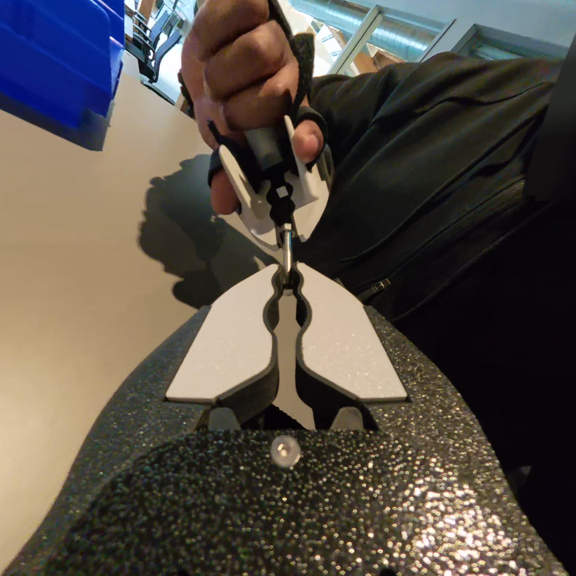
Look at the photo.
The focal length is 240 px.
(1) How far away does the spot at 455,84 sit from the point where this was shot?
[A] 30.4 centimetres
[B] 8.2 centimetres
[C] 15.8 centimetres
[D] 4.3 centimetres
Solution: A
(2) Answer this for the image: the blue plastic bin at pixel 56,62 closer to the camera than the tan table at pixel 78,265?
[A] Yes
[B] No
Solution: B
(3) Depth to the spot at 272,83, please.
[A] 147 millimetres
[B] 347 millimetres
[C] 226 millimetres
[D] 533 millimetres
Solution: A
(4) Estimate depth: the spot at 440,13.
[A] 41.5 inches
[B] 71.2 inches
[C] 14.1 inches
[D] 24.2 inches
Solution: B
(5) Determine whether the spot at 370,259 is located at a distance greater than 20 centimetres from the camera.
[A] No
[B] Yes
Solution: B
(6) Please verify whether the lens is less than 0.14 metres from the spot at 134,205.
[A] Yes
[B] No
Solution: B
